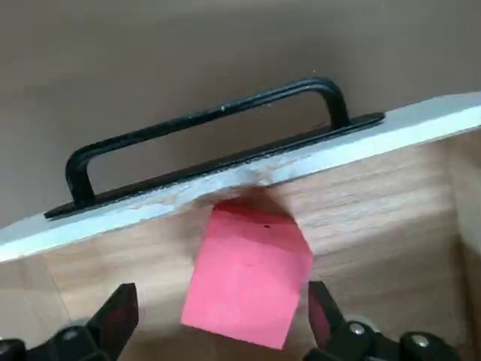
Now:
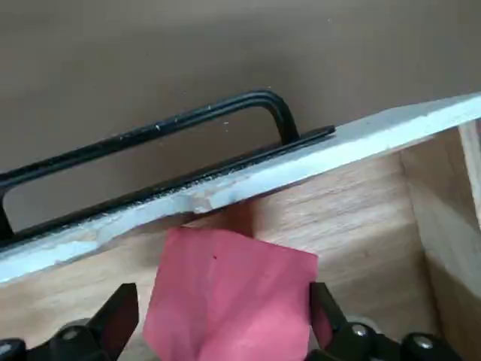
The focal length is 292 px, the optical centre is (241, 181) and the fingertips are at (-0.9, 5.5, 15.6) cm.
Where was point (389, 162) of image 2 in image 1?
[435, 149]
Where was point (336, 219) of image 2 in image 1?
[376, 201]
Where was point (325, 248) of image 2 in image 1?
[364, 227]
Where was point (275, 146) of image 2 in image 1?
[328, 129]
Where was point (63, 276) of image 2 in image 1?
[127, 236]
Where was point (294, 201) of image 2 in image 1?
[338, 181]
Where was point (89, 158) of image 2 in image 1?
[159, 134]
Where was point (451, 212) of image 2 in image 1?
out of view
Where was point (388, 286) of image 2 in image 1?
[421, 267]
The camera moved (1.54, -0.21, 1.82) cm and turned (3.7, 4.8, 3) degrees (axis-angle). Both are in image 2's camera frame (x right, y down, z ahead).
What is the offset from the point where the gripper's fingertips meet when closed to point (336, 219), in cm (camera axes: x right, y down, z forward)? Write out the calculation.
Match in image 1: (376, 201)
Lens distortion: small, but the shift is too small to rely on once the turn is undone
Depth by eye: about 19.4 cm
Right of the camera = (x - centre x) * depth / focal length = (336 - 241) * 19.4 / 292 = 6.3 cm
Down from the camera = (y - centre y) * depth / focal length = (219 - 181) * 19.4 / 292 = 2.5 cm
From the fingertips = (right, down, depth) - fingertips = (6.3, 2.5, 19.4) - (-0.9, 5.5, 15.6) = (7.2, -3.0, 3.8) cm
Between the fingers? no
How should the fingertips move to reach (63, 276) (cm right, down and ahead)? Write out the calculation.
Match in image 1: (127, 236)
Lens distortion: small
Corrected for the turn = (127, 236) rotated by (-3.7, -4.8, -3) degrees = (100, 265)
Parallax in x = 100 - 63 = 37 px
Pixels from centre = 100 - 241 = -141 px
Depth = (focal length * move right - pixels from centre * move ahead) / parallax = (292 * 1.54 - (-141) * 1.82) / 37 = (449.68 - (-256.62)) / 37 = 706.3 / 37 = 19.1 cm
Right of the camera: about -11.8 cm
Down from the camera: about 6.3 cm
From the fingertips = (right, down, depth) - fingertips = (-11.8, 6.3, 19.1) - (-0.9, 5.5, 15.6) = (-10.9, 0.8, 3.5) cm
Between the fingers? no
